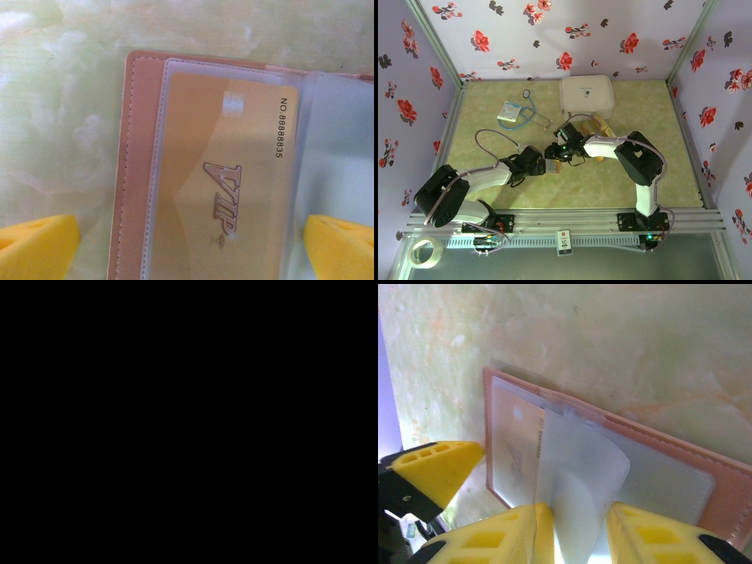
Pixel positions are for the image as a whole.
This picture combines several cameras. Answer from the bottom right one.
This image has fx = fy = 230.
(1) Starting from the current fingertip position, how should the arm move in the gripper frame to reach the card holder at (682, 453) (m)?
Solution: Right: 0.04 m, then up: 0.03 m, then forward: 0.00 m
